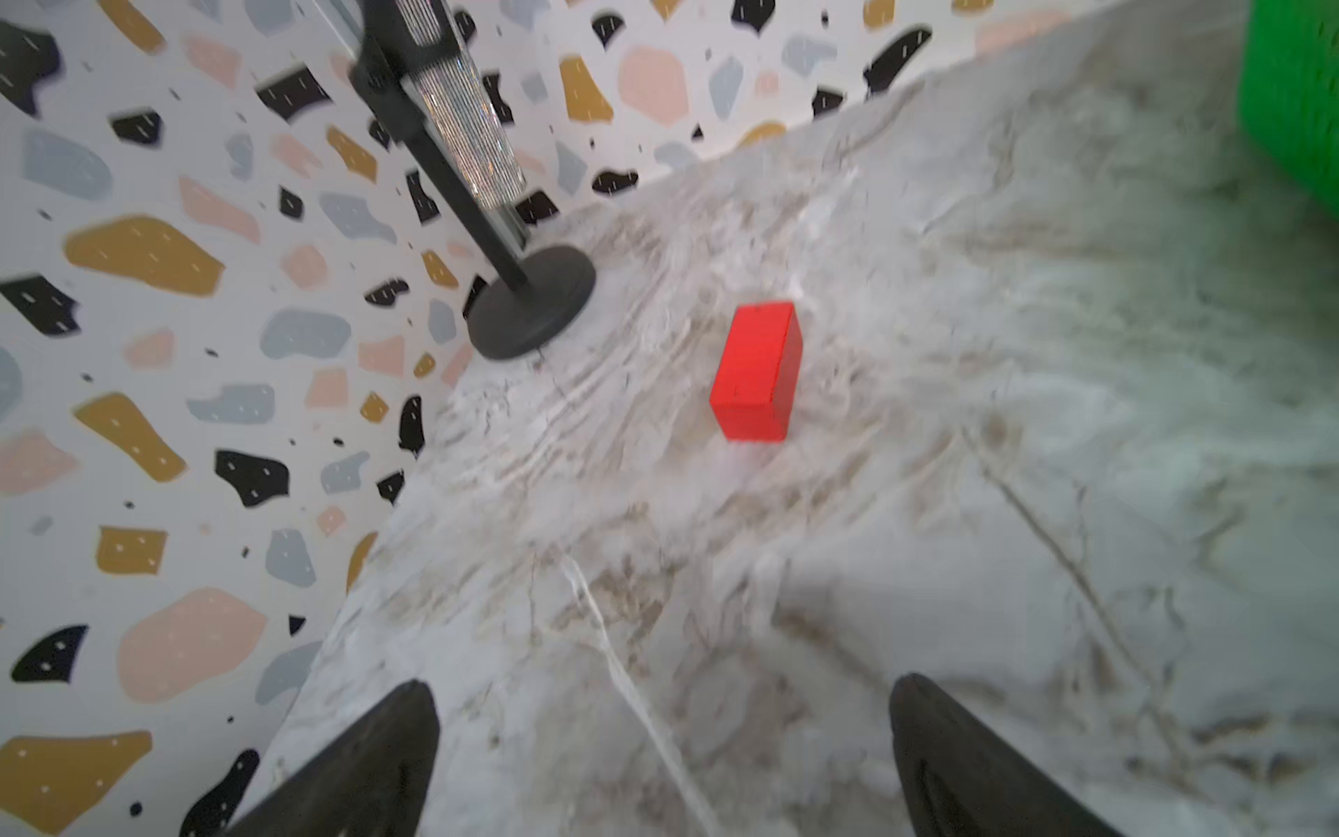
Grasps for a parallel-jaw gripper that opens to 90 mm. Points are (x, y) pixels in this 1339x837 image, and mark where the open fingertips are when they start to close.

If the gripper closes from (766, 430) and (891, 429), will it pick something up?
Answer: No

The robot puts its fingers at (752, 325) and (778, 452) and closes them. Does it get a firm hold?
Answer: Yes

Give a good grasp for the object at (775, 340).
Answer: [[689, 387], [853, 363]]

